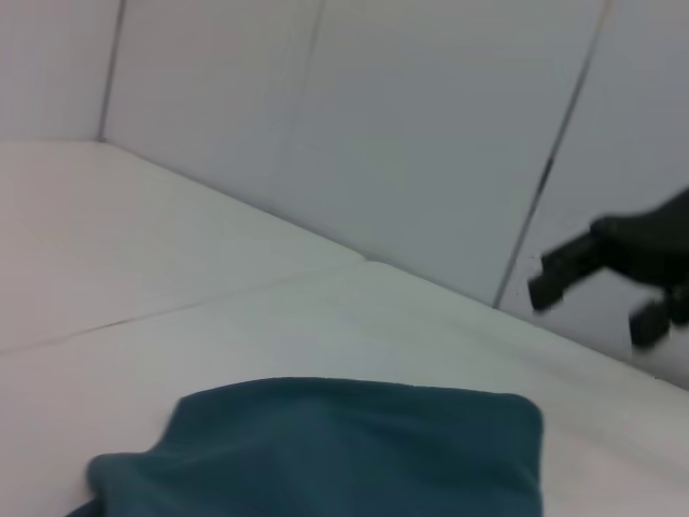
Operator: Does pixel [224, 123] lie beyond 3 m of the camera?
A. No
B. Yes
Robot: A.
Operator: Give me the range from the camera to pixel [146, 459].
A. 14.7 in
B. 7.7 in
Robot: A.
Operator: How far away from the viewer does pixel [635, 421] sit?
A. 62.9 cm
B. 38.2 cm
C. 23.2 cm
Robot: A.
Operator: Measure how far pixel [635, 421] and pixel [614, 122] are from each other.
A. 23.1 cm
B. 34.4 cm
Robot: B.
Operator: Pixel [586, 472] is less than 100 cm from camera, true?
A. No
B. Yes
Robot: B.
